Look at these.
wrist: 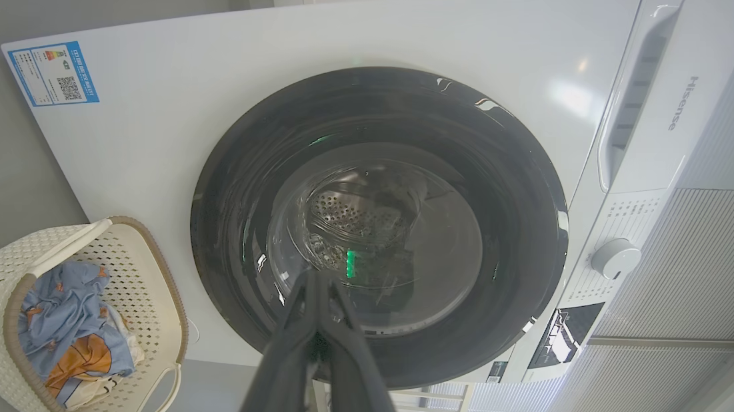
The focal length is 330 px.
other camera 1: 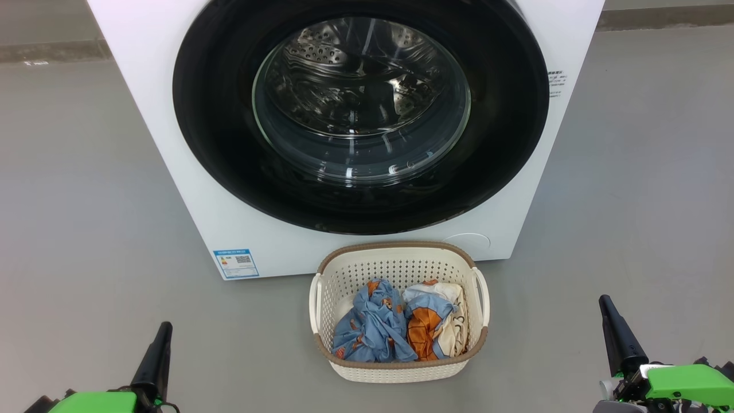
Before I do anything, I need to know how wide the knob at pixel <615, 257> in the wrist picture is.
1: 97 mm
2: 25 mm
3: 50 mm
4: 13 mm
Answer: 3
